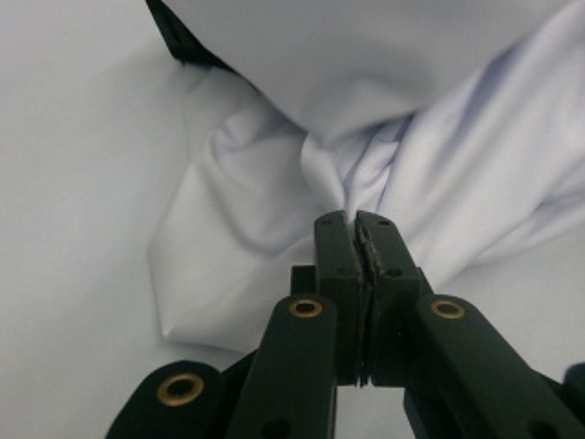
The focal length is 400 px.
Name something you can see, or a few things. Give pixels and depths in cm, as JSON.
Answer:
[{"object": "cloth", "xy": [478, 156], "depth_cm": 12.9}]

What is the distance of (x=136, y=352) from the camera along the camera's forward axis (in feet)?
0.43

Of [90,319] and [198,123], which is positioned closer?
[90,319]

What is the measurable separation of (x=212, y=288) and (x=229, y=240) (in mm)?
22

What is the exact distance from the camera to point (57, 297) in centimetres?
13.9

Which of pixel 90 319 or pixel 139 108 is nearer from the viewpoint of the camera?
pixel 90 319

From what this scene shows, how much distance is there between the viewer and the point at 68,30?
0.672 ft

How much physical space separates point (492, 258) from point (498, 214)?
1.8 cm

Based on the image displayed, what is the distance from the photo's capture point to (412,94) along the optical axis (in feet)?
0.41

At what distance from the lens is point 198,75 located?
18.9 cm

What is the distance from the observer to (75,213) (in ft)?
0.51

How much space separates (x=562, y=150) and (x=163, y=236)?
147mm

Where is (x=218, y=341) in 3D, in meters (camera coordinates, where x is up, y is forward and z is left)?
(-0.035, 0.114, 0.021)

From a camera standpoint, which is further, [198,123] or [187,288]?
[198,123]

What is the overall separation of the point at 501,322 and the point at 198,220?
0.12m

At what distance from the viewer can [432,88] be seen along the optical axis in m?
0.12

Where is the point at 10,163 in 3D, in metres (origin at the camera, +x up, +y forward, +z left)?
(0.022, 0.166, 0.113)

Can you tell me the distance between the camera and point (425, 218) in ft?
0.41
